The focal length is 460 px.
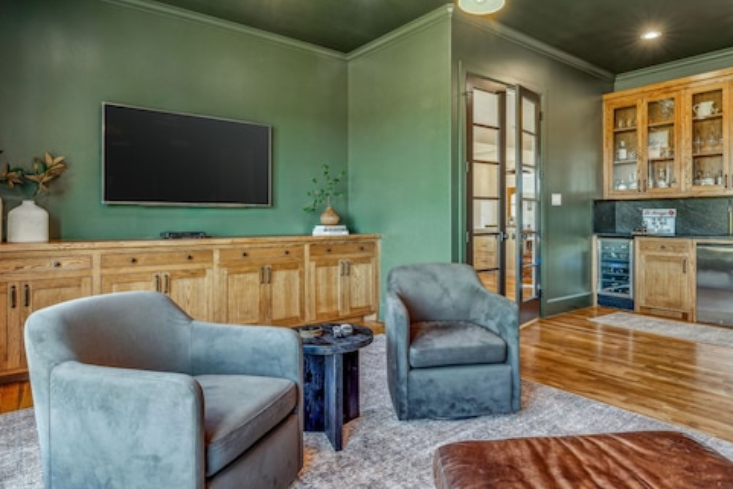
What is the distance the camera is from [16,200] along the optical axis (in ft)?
11.9

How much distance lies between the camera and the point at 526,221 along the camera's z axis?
472 centimetres

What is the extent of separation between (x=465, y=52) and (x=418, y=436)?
3.29 metres

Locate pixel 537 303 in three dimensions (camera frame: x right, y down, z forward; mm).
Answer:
(1807, 621, 4764)

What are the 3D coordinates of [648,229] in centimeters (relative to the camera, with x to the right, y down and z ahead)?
(337, -18, 524)

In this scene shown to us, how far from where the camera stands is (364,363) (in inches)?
138

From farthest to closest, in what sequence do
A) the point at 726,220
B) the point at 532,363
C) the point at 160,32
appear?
the point at 726,220 → the point at 160,32 → the point at 532,363

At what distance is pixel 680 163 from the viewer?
483 cm

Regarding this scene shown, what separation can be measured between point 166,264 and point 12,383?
1180 millimetres

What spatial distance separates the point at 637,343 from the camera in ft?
12.6

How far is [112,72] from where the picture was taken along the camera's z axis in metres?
3.93

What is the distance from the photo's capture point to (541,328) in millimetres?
4464

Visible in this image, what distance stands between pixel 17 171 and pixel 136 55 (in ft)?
4.31

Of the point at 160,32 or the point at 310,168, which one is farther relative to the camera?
the point at 310,168

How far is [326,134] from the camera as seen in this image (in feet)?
16.7

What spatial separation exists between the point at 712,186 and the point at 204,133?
524 cm

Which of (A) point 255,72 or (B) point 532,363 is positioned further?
(A) point 255,72

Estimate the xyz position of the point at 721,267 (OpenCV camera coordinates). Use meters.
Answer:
(3.56, 0.23, 4.35)

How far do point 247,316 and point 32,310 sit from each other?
1454mm

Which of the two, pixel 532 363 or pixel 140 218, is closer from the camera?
pixel 532 363

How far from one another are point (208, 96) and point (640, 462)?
4333 mm

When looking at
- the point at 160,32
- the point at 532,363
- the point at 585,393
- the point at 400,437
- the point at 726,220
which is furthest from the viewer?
the point at 726,220

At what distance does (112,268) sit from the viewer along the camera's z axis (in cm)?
350
